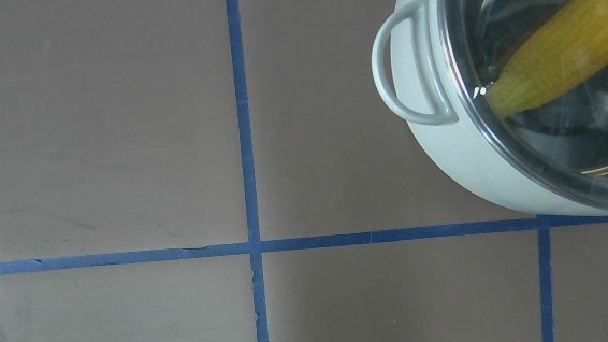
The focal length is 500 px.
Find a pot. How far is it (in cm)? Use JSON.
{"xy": [545, 160], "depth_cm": 28.1}
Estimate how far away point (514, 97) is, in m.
0.326
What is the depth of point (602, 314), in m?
0.414
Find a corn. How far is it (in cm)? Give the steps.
Pixel: (573, 45)
Edges: (543, 26), (589, 75)
Span in pixels = sqrt((589 - 543)**2 + (75 - 26)**2) = 67 px
Physical span ~ 4.5 cm
Distance = focal length * physical span / span in pixels = 500 * 4.5 / 67 = 33.6 cm
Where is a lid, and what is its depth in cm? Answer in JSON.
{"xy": [561, 140], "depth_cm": 35.8}
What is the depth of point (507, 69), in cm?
33.2
